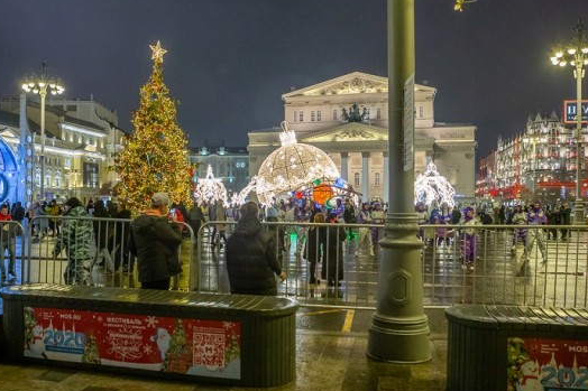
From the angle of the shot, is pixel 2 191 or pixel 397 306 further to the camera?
pixel 2 191

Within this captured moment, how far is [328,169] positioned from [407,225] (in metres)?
19.6

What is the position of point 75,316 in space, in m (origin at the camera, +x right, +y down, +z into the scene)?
(-2.15, 1.20, 5.39)

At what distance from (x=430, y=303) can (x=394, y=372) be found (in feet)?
10.9

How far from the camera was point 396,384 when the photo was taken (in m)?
5.26

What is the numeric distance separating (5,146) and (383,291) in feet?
87.6

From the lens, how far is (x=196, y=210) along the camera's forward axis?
56.6 ft

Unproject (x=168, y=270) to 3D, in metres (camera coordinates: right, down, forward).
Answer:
(-1.48, 0.89, 6.52)

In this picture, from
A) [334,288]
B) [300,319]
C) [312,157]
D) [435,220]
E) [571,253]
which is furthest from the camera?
[312,157]

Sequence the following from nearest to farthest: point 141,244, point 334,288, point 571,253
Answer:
point 141,244, point 334,288, point 571,253

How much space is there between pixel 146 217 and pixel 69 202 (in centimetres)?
550

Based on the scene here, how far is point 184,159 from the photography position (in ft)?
73.9

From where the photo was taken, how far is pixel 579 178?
80.0ft

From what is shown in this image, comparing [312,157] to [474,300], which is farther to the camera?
[312,157]

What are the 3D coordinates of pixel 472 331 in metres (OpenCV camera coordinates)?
(1.49, 1.14, 4.69)

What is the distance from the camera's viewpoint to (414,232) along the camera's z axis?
6.04m

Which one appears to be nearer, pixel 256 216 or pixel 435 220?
pixel 256 216

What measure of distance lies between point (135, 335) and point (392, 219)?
9.64 feet

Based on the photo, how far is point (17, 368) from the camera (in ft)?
18.1

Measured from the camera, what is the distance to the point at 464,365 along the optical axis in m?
4.77

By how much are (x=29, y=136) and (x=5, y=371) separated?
80.2 ft

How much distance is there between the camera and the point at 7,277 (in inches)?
442

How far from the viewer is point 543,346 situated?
4.54 meters
